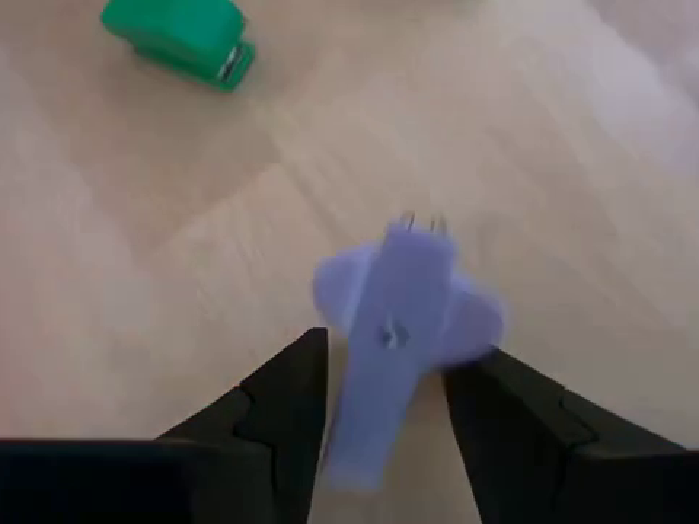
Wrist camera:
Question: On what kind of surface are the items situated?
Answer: The items are on a light, wood-patterned surface.

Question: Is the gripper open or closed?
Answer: Partly open

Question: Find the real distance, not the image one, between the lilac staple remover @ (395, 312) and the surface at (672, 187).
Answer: approx. 0.086 m

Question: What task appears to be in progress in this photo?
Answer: Grasping a lilac object

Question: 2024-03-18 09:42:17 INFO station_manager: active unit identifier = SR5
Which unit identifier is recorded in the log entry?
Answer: The recorded unit identifier is SR5.

